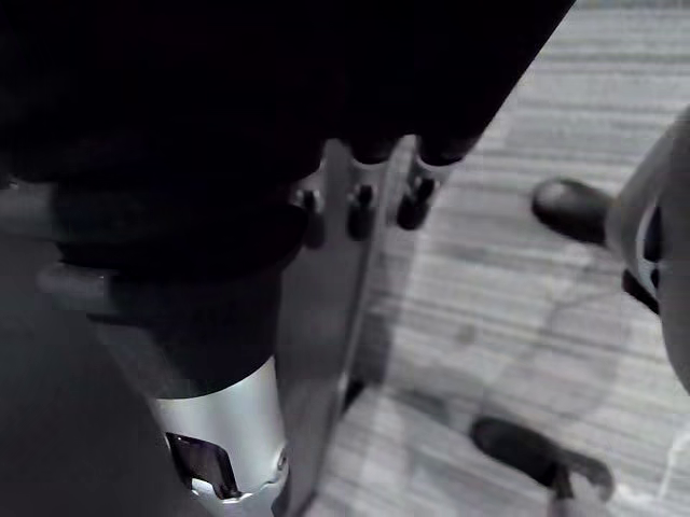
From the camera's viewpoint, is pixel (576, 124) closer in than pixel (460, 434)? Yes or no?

Yes.

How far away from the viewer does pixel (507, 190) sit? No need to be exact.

That's 0.53 m.

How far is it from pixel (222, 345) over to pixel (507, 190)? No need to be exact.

It's about 0.58 m.

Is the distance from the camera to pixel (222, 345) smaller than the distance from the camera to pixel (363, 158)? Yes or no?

Yes.

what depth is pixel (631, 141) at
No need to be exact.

I'd say 0.46 m.

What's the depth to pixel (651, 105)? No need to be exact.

That's 0.45 m.

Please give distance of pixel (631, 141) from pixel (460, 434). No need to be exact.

Straight line: 0.53 m.

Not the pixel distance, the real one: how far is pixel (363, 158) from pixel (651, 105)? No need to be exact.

About 0.58 m apart.

